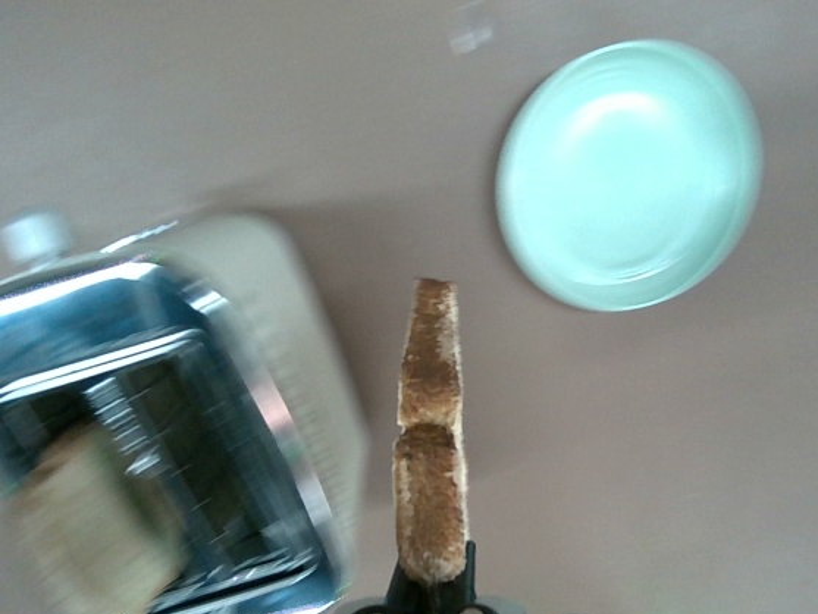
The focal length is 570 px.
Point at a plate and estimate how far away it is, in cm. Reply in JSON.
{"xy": [627, 175], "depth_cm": 45.1}
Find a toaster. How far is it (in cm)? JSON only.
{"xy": [181, 338], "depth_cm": 28.0}
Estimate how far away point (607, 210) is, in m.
0.459
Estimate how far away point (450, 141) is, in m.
0.433
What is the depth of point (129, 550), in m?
0.310
